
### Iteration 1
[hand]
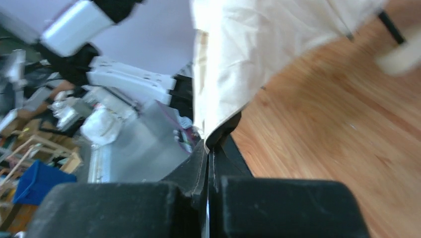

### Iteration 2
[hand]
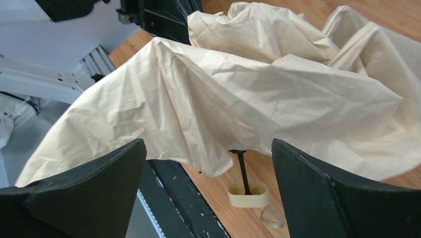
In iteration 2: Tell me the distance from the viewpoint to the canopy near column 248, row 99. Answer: 163mm
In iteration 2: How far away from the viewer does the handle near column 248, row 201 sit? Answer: 276mm
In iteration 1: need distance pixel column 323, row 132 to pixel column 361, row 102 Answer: 90mm
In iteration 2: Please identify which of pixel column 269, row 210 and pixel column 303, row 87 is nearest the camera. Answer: pixel column 303, row 87
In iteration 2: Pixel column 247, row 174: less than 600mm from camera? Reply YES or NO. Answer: YES
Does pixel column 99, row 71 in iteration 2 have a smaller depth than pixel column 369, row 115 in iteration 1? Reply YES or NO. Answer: NO
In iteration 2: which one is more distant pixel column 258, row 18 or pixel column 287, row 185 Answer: pixel column 258, row 18
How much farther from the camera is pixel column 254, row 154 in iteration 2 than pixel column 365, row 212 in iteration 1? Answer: 161mm
